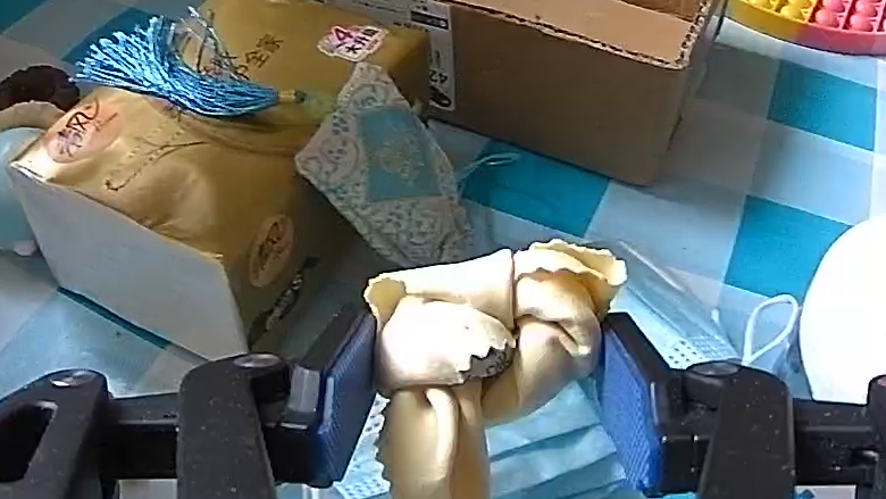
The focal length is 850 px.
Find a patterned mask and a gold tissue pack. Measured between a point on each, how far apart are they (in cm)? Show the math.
Patterned mask: at (394, 166), depth ≈ 26.5 cm
Gold tissue pack: at (178, 194), depth ≈ 24.2 cm
Offset across the image ≈ 6.4 cm
Depth offset = 26.5 - 24.2 = 2.3 cm
Straight-line distance = √(offset across the image² + depth offset²) = √(6.4² + 2.3²) = 6.8 cm
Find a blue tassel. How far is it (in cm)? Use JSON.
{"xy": [178, 69], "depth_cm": 28.2}
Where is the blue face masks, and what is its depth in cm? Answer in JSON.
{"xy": [576, 462], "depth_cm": 22.2}
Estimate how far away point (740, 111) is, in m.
0.389
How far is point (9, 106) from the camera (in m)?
0.351
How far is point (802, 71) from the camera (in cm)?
42.0
